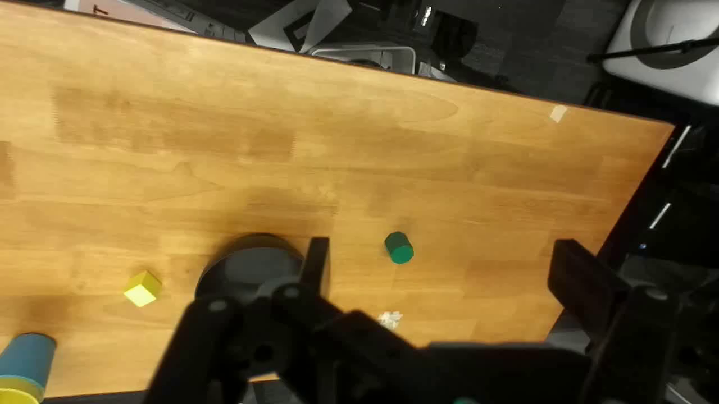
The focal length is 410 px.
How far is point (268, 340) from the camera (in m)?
0.113
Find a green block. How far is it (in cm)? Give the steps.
Position in the image: (399, 247)
Endpoints: (390, 233), (407, 262)
Apparent span = √((407 − 390)² + (262 − 233)²) = 34 px
Real span ≈ 5.4 cm
Depth = focal length × real span / apparent span = 410 × 5.4 / 34 = 65.1 cm
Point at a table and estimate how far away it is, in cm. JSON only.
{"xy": [337, 139], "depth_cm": 56.6}
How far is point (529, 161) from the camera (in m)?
0.666
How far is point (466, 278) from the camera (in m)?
0.771
